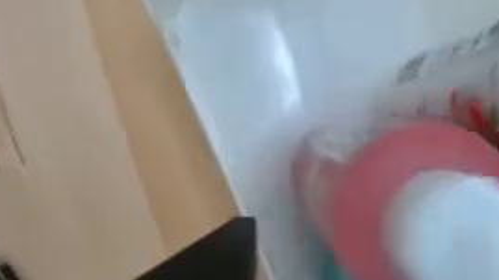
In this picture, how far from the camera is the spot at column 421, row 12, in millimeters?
292 mm.
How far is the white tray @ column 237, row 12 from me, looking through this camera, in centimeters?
28.5 cm.
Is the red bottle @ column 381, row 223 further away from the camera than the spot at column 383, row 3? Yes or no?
No.
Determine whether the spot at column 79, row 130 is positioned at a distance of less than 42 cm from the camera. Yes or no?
Yes.
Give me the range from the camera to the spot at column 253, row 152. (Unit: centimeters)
28.4 cm.
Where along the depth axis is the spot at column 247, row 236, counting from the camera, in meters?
0.100 m.
